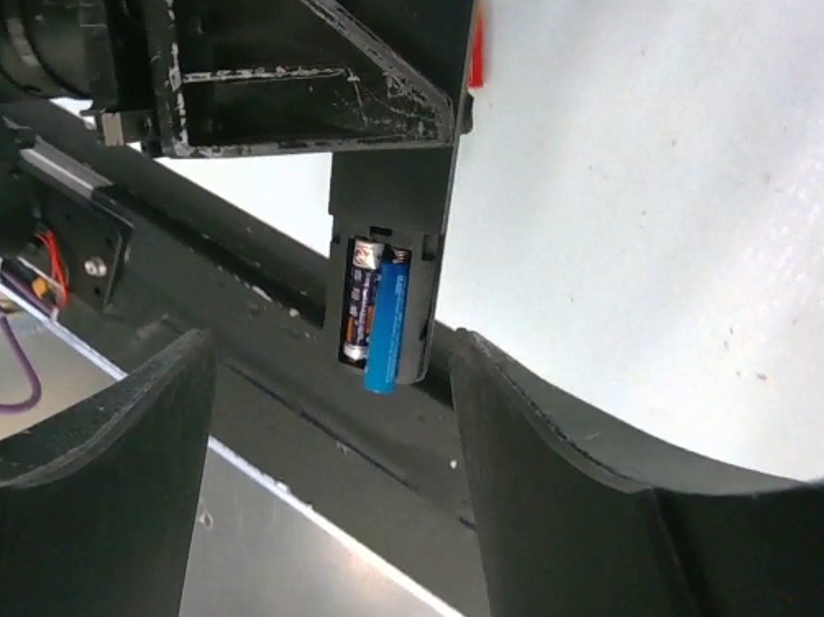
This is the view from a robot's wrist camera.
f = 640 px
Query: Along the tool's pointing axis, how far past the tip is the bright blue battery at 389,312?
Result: 4.0 centimeters
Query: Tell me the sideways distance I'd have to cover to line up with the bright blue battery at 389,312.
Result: 1.8 centimeters to the right
